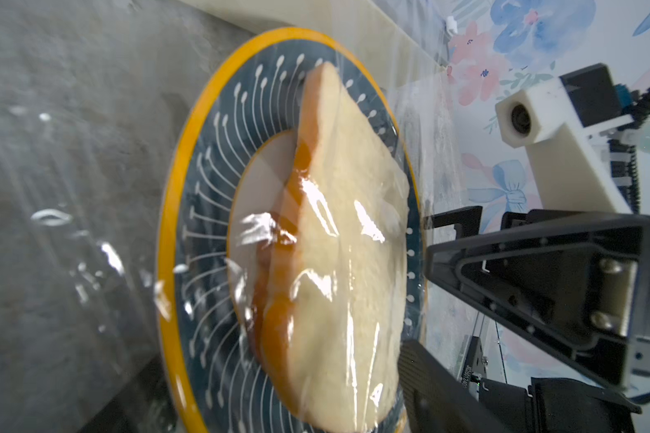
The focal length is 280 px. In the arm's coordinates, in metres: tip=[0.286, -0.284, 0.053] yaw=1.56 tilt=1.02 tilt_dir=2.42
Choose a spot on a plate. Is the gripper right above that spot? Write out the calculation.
Plate: pixel (236, 138)
Spot straight below the gripper: (295, 349)
Error right in the image ≈ -0.019 m
Error up in the image ≈ 0.071 m
Image right, in the arm's axes = (cos(yaw), sin(yaw)) = (cos(1.56), sin(1.56)) = (0.011, 1.000)
Image up, in the arm's axes = (-sin(yaw), cos(yaw)) = (-1.000, 0.011)
Move = error right × image right + error up × image up = -0.019 × (0.011, 1.000) + 0.071 × (-1.000, 0.011) = (-0.071, -0.018) m
Goal = tip + move = (0.286, -0.284) + (-0.071, -0.018) = (0.215, -0.302) m
Distance to move = √((-0.071)² + (-0.018)²) = 0.073 m
Lined up (within 0.02 m)? 0.073 ≥ 0.02, so no
